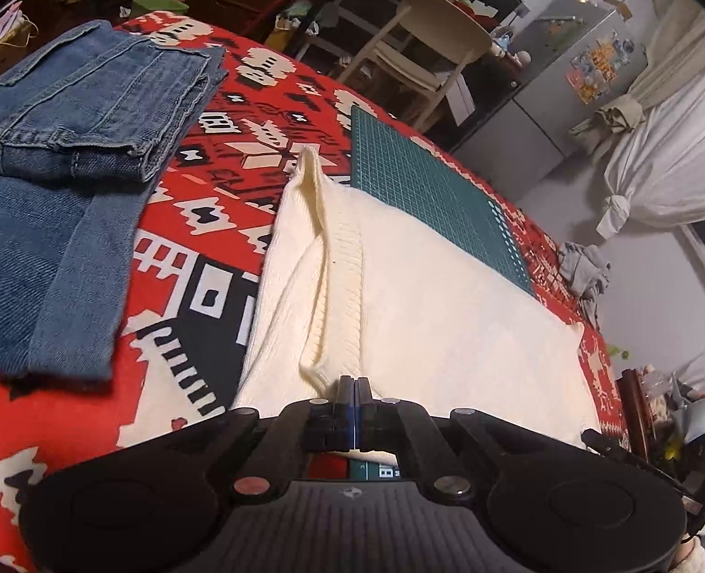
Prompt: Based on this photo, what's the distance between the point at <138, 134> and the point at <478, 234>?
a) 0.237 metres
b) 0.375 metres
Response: b

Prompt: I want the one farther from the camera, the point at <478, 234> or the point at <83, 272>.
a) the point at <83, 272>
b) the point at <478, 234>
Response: b

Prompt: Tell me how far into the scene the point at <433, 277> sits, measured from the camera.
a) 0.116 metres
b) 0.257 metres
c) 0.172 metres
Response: b

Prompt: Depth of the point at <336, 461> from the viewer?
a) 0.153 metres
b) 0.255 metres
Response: a

